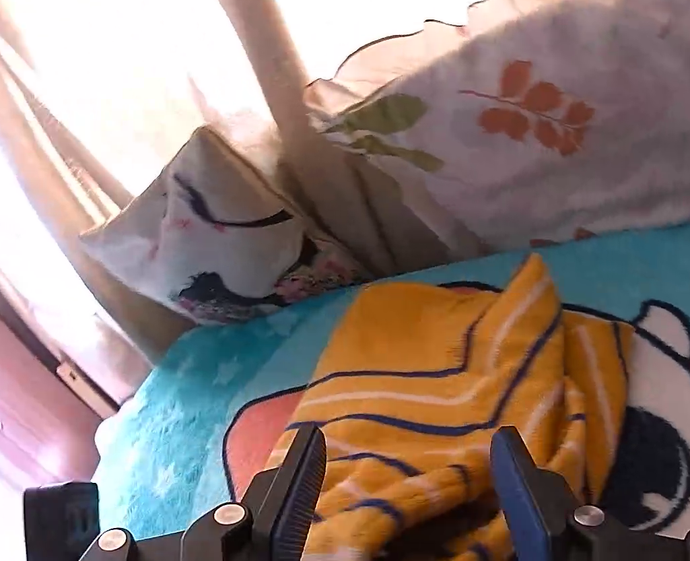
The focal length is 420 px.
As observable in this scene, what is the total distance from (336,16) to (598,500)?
1.330 feet

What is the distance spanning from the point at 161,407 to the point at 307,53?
1.706ft

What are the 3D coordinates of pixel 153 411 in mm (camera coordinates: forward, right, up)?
(582, -308, -194)

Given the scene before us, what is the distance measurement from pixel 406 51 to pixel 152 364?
716 mm

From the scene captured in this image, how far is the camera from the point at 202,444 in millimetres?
432

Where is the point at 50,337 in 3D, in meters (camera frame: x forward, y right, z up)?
(1.048, -0.932, -0.142)

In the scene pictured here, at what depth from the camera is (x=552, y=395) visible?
0.182 m

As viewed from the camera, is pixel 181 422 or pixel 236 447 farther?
pixel 181 422

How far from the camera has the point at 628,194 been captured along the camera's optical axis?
0.261 meters

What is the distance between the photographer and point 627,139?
0.749 ft

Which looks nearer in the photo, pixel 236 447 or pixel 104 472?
pixel 236 447

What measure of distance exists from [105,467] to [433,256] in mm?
612

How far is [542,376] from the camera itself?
7.69 inches

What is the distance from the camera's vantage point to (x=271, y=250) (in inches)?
17.98

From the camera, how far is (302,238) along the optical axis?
471mm

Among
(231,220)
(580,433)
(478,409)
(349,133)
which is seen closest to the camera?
(580,433)

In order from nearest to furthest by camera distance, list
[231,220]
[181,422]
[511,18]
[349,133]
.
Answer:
[511,18] → [349,133] → [231,220] → [181,422]

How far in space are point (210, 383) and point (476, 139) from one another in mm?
444

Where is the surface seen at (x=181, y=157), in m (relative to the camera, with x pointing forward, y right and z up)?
(0.373, -0.163, 0.122)

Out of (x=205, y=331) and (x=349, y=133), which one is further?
(x=205, y=331)

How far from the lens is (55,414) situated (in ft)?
4.766

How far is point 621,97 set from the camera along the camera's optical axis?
21.0 cm

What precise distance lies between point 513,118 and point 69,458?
2.023m
